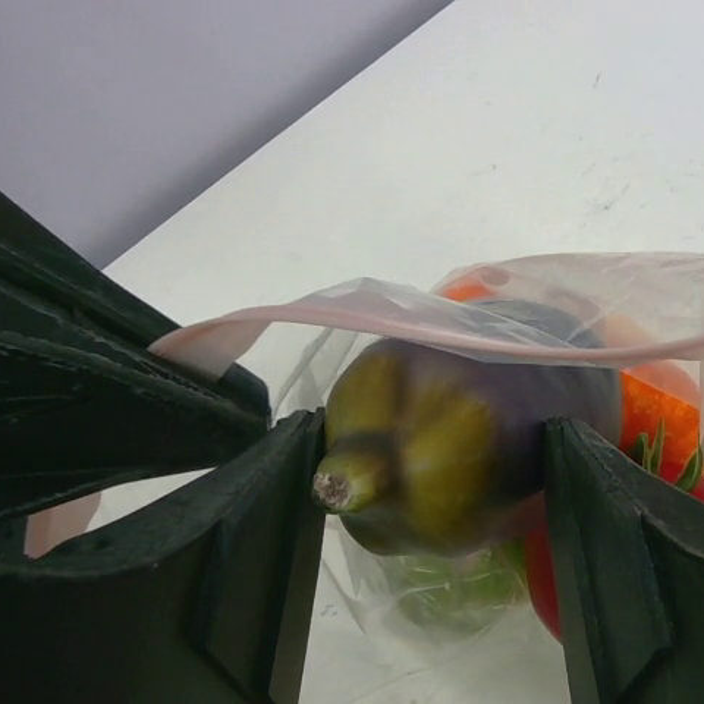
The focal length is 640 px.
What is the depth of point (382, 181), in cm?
50.9
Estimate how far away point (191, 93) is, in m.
0.521
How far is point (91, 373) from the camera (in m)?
0.106
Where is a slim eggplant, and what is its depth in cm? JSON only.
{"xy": [430, 473], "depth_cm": 12.0}
